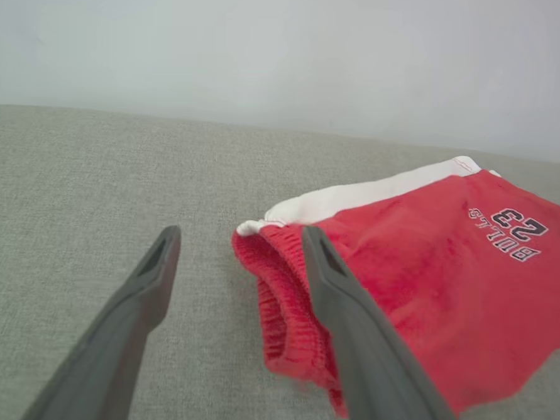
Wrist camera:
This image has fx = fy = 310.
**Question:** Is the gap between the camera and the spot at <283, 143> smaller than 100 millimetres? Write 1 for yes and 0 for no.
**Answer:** 0

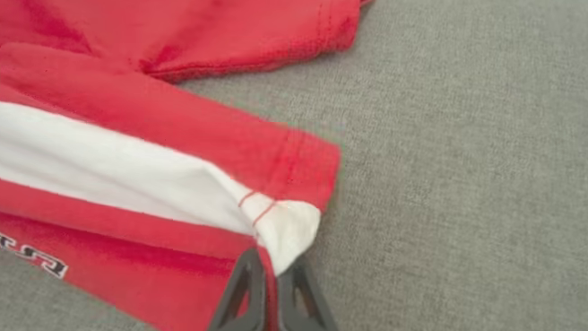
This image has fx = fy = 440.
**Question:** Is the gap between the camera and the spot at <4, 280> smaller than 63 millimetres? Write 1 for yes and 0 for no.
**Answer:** 0

